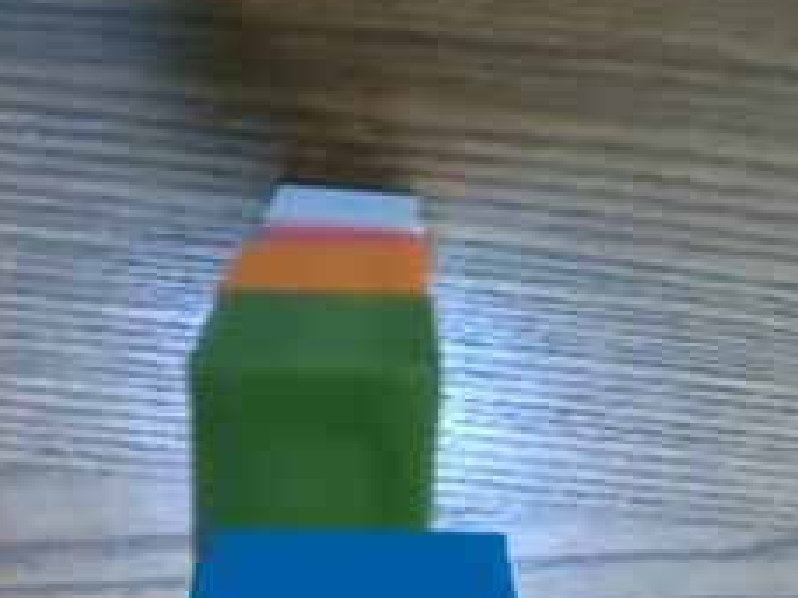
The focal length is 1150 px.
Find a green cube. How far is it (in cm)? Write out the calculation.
Position in the image: (320, 361)
Opposite edges: (195, 418), (436, 408)
Span in the image = √((436 - 195)² + (418 - 408)²) = 241 px
Actual span ≈ 2.5 cm
Distance = focal length · actual span / span in the image = 1150 · 2.5 / 241 = 11.9 cm
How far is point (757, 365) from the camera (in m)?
0.22
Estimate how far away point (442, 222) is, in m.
0.21
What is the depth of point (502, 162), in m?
0.21
